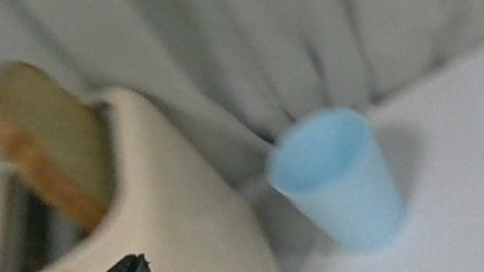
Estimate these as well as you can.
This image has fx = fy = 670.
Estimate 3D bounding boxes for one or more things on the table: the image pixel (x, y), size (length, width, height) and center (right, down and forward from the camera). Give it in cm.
1. light blue cup: [331, 165]; [7.7, 7.6, 8.4]; [7.2, 3.7, 47.8] cm

